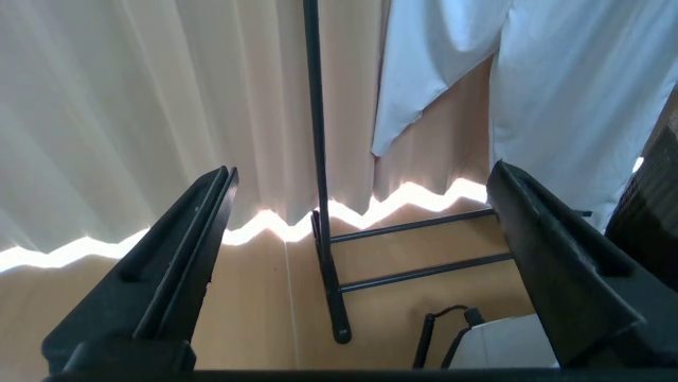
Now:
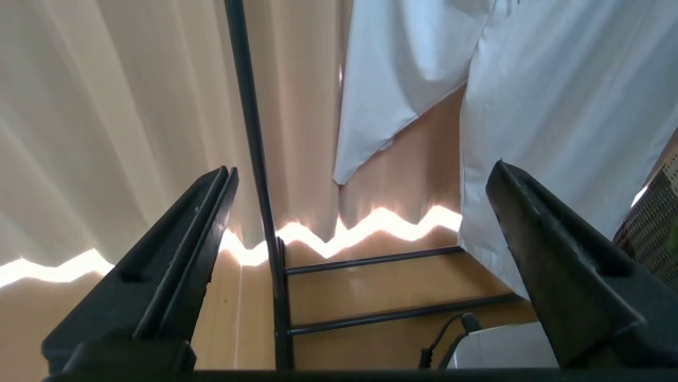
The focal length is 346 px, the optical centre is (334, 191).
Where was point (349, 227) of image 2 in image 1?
[381, 200]
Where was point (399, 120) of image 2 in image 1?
[432, 91]
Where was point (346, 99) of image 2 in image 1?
[387, 73]
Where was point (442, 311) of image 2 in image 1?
[474, 266]
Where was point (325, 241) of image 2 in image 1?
[361, 214]
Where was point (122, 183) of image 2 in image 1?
[180, 163]
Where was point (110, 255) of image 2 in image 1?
hidden
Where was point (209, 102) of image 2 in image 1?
[263, 83]
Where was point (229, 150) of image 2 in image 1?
[277, 128]
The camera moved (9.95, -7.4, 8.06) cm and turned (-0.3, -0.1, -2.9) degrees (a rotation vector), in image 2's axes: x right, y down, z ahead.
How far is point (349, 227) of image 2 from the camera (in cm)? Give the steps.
Same point in image 1: (381, 200)
Lens distortion: small
Corrected for the turn = (381, 200) rotated by (0.3, 0.1, 2.9) degrees = (381, 201)
Parallax in x = 381 - 349 = 32 px
Pixels from centre = 381 - 334 = 47 px
Depth = (focal length * move right - pixels from centre * move ahead) / parallax = (346 * 9.95 - 47 * 8.06) / 32 = (3442.7 - 378.82) / 32 = 3063.88 / 32 = 95.7 cm
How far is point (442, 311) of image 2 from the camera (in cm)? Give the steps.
Same point in image 1: (474, 266)
Lens distortion: small
Corrected for the turn = (474, 266) rotated by (0.3, 0.1, 2.9) degrees = (471, 271)
Parallax in y = 271 - 311 = -40 px
Pixels from centre = 271 - 191 = 80 px
Depth = (focal length * move down - pixels from centre * move ahead) / parallax = (346 * (-7.4) - 80 * 8.06) / (-40) = (-2560.4 - 644.8) / (-40) = -3205.2 / (-40) = 80.1 cm
